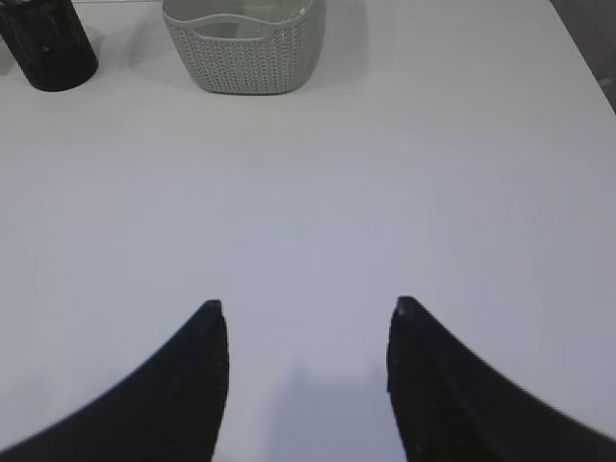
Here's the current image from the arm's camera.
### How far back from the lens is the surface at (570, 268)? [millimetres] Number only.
380

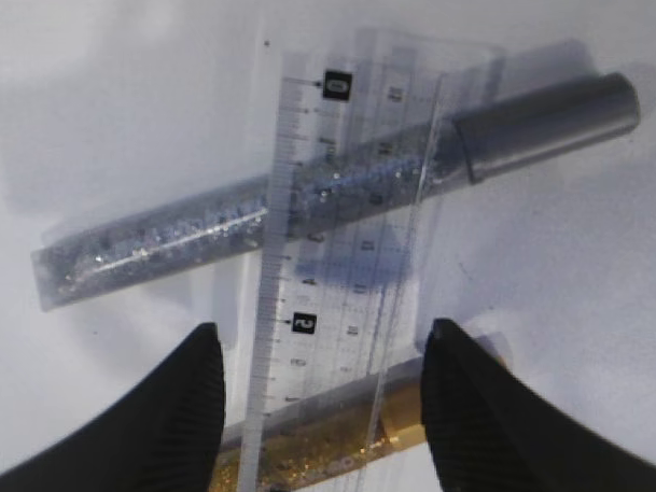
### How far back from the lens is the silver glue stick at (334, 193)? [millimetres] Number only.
106

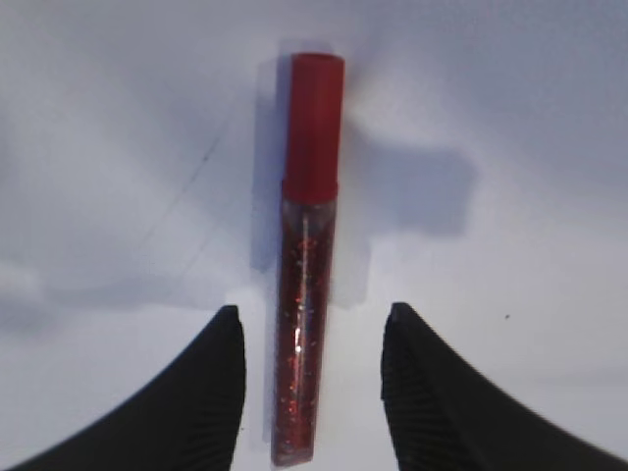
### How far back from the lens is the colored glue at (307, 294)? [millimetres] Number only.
129

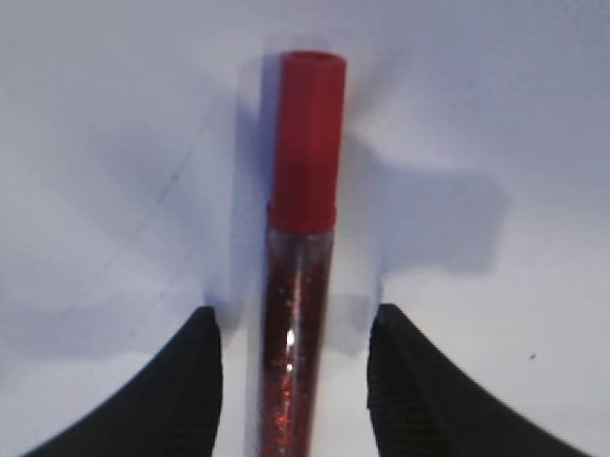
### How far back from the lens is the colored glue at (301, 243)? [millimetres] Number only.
104

